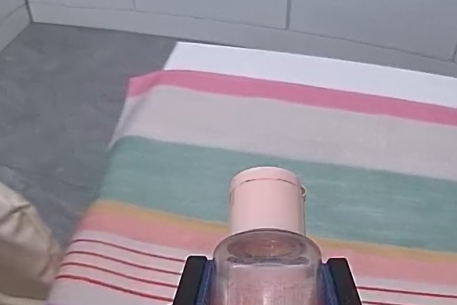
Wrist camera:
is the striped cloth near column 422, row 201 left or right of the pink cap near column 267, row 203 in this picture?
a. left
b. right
b. right
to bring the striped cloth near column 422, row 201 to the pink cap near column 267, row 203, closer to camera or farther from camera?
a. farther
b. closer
b. closer
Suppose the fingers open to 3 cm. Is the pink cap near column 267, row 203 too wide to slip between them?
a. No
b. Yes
a. No
